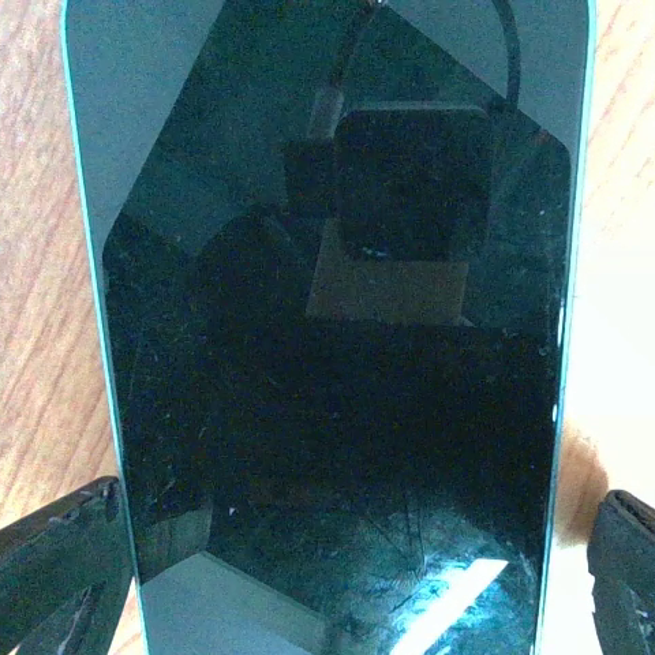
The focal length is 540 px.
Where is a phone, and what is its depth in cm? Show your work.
Position in the image: (333, 187)
Endpoints: (101, 327), (566, 327)
Size in the image = 566 − 101 = 465 px
True size ≈ 7.1 cm
Distance = focal length × true size / size in the image = 540 × 7.1 / 465 = 8.2 cm
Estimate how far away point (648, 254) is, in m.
0.087
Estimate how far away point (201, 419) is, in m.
0.086
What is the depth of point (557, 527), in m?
0.098
